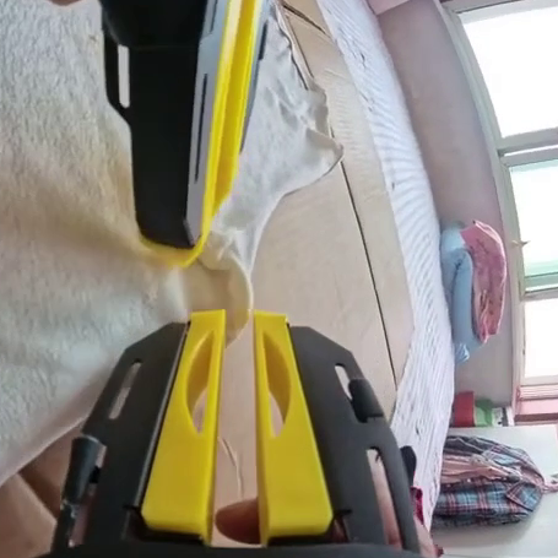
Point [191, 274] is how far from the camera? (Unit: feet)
About 0.7ft
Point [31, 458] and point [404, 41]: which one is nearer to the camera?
Point [31, 458]
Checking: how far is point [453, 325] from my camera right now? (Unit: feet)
About 6.3ft
